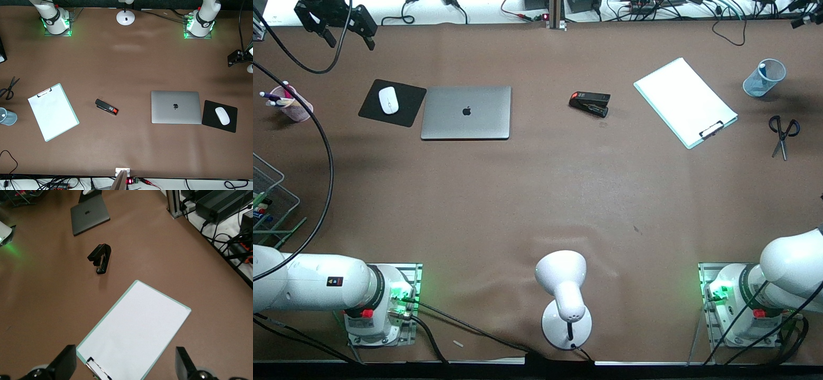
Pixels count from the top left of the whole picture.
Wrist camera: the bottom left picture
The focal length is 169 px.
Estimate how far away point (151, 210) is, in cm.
81.8
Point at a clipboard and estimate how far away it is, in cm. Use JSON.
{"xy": [133, 334], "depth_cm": 49.1}
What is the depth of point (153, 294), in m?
0.55
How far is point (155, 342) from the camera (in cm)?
46.0
